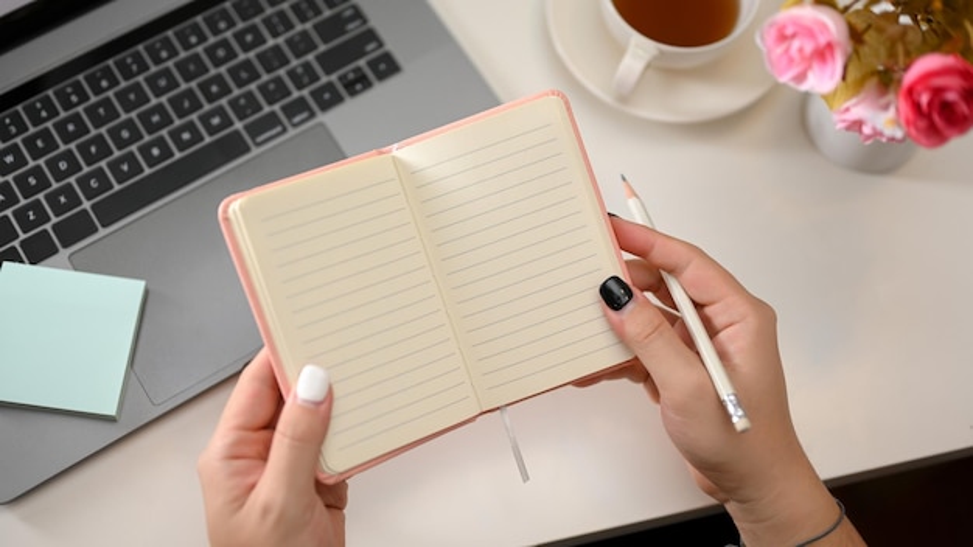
**What's the camera's distance to the white vase at (850, 142)? Measure in cm. Tell me briefly.**
The camera is 79.9 centimetres from the white vase at (850, 142).

**How far away does the white pencil at (694, 325) sit from the point where this was shot? Measure in cm. Tell me briefly.**
68.8 centimetres or so.

**camera to the open notebook at (432, 275) distance pls
Measure in cm. Tell me briefly.**
Maybe 65.0 centimetres.

